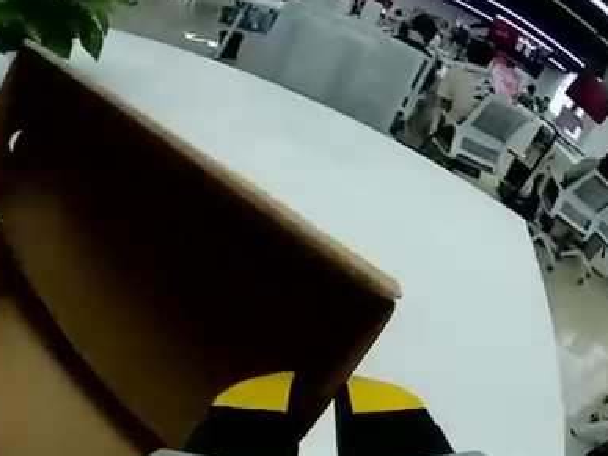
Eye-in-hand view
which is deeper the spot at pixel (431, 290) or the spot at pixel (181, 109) The spot at pixel (181, 109).
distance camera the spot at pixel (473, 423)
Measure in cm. Around 31.5 cm.
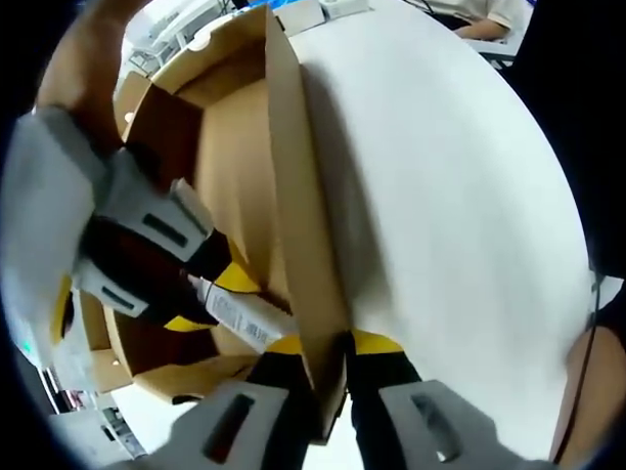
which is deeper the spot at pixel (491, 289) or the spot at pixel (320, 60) The spot at pixel (320, 60).
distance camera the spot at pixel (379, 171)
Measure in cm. Around 14.7 cm.
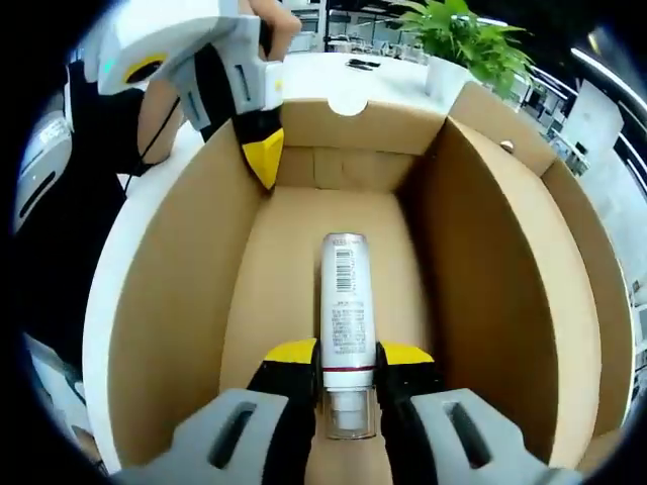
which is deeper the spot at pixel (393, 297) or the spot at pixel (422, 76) The spot at pixel (422, 76).
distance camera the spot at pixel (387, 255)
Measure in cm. Around 16.4 cm.
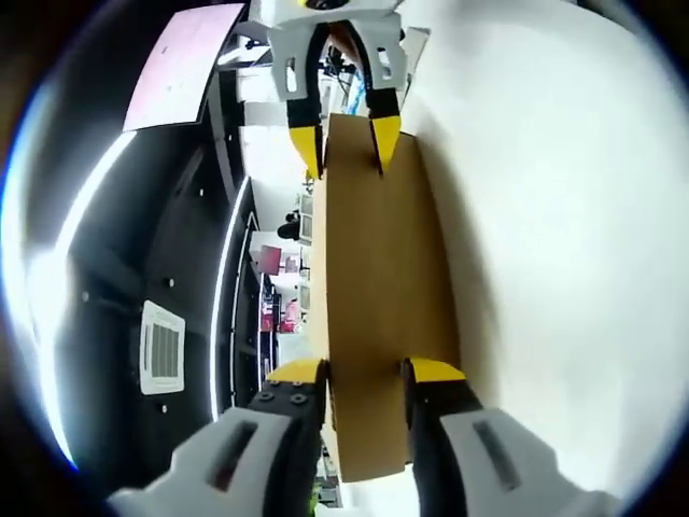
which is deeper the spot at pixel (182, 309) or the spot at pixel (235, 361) The spot at pixel (235, 361).
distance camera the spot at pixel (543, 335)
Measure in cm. Around 7.8 cm.
